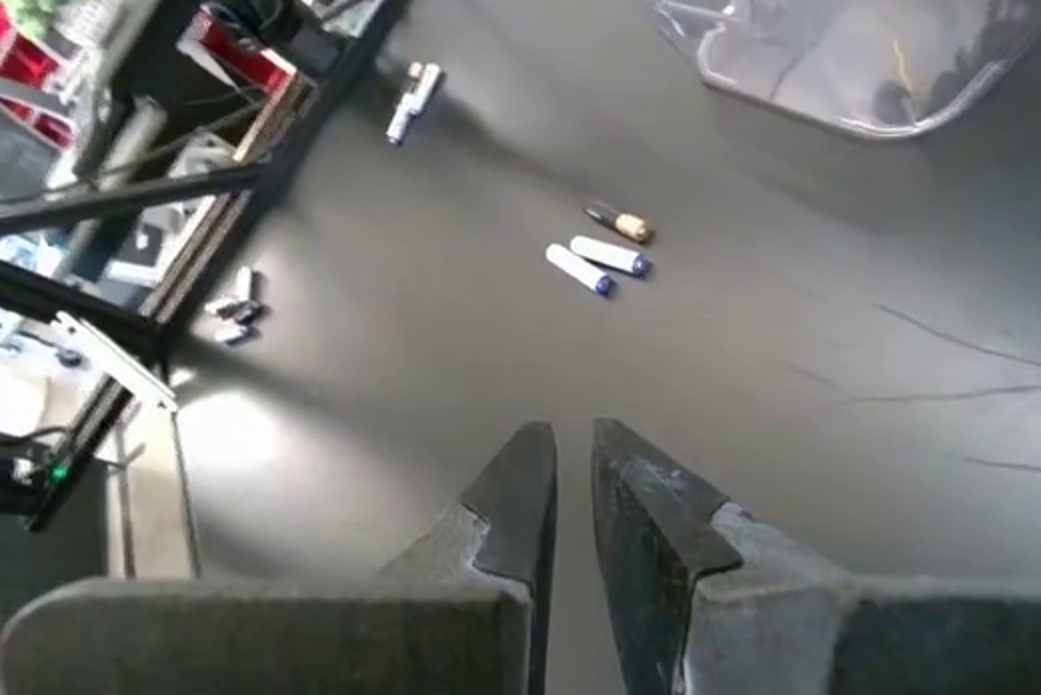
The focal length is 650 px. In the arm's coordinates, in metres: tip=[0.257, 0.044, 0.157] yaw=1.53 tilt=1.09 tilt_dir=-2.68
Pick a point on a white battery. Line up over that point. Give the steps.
White battery: at (565, 261)
Spot straight below the gripper: (870, 588)
Error right in the picture ~ -0.103 m
Error up in the picture ~ 0.180 m
Picture right, in the arm's axes = (cos(yaw), sin(yaw)) = (cos(1.53), sin(1.53)) = (0.041, 0.999)
Picture up, in the arm's axes = (-sin(yaw), cos(yaw)) = (-0.999, 0.041)
Move = error right * picture right + error up * picture up = -0.103 * (0.041, 0.999) + 0.180 * (-0.999, 0.041) = (-0.184, -0.096) m
New position = tip + move = (0.257, 0.044) + (-0.184, -0.096) = (0.073, -0.052) m
Length of the move = sqrt((-0.184)**2 + (-0.096)**2) = 0.208 m
Lined up already (within 0.02 m)? 0.208 >= 0.02, so no
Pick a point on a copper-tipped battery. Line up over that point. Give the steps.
Copper-tipped battery: at (623, 223)
Spot straight below the gripper: (870, 588)
Error right in the picture ~ -0.066 m
Error up in the picture ~ 0.184 m
Picture right, in the arm's axes = (cos(yaw), sin(yaw)) = (cos(1.53), sin(1.53)) = (0.041, 0.999)
Picture up, in the arm's axes = (-sin(yaw), cos(yaw)) = (-0.999, 0.041)
Move = error right * picture right + error up * picture up = -0.066 * (0.041, 0.999) + 0.184 * (-0.999, 0.041) = (-0.187, -0.058) m
New position = tip + move = (0.257, 0.044) + (-0.187, -0.058) = (0.070, -0.014) m
Length of the move = sqrt((-0.187)**2 + (-0.058)**2) = 0.196 m
Lined up already (within 0.02 m)? 0.196 >= 0.02, so no
